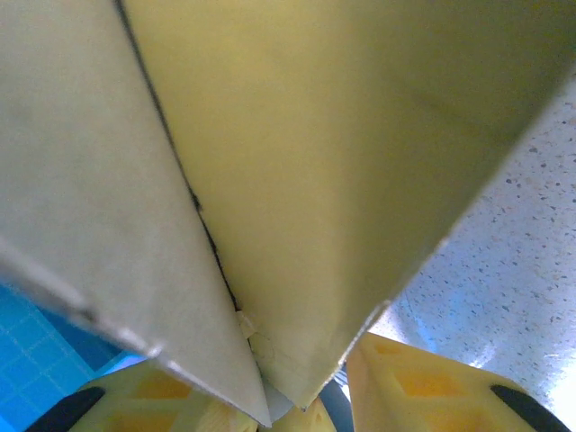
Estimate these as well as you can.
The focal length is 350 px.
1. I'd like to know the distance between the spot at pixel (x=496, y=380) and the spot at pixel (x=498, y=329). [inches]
7.6
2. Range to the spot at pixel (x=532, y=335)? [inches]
8.1
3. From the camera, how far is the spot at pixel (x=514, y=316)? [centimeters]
20.9
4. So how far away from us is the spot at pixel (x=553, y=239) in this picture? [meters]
0.160
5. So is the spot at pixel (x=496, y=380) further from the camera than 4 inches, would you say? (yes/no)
no
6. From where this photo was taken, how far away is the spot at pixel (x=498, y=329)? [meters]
0.227
